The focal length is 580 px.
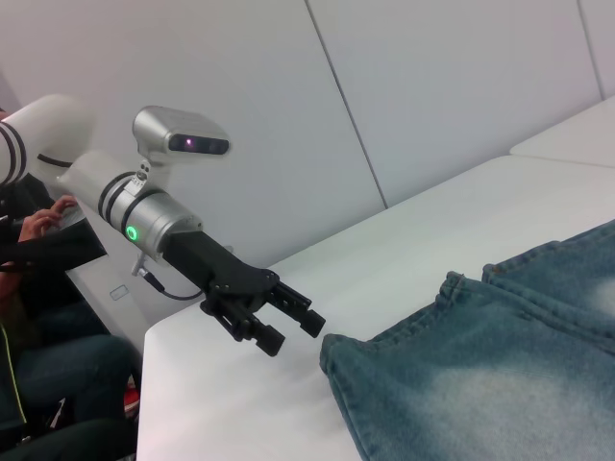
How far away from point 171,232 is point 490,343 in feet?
0.918

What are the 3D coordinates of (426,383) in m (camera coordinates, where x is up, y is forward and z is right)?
(-0.116, 0.445, 0.085)

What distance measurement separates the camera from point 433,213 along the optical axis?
0.791 metres

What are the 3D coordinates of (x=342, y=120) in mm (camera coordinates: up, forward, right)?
(164, 854, 42)

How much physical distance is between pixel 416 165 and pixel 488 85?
0.530ft

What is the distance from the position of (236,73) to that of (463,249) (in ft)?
1.279

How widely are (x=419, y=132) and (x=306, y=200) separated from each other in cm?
20.2

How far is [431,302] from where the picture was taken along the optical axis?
56.3cm

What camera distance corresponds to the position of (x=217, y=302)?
1.555 feet

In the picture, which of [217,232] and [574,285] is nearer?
[574,285]

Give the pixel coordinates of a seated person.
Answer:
(37,289)

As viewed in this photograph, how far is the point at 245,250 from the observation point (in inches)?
34.39

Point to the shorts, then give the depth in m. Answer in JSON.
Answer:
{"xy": [479, 376], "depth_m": 0.427}

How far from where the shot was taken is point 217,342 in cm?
69.2

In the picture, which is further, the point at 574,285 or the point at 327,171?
the point at 327,171

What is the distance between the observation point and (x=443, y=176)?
91.7 cm

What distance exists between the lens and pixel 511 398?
393 mm

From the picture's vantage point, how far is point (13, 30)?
71.6cm
